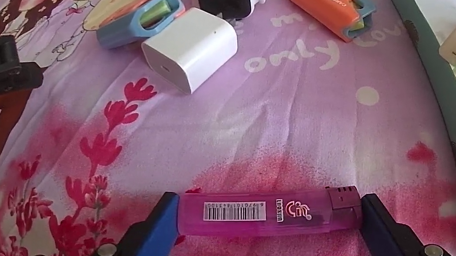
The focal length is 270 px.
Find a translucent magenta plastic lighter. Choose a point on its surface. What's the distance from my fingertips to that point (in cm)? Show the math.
Where the fingertips would meet: pixel (269, 197), depth ≈ 12.9 cm
Translucent magenta plastic lighter: pixel (327, 210), depth ≈ 10.6 cm
Ahead = object depth - fingertip depth = 10.6 - 12.9 = -2.3 cm
Right of the fingertips ≈ 2.4 cm
Down from the fingertips ≈ 0.0 cm
Straight-line distance = √(ahead² + right² + down²) = √((-2.3)² + 2.4² + 0.0²) = 3.3 cm
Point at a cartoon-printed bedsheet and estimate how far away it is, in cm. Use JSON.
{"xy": [75, 158], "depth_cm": 13.1}
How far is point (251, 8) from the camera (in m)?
0.179
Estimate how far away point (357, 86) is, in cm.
15.2
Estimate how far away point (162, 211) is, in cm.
9.3
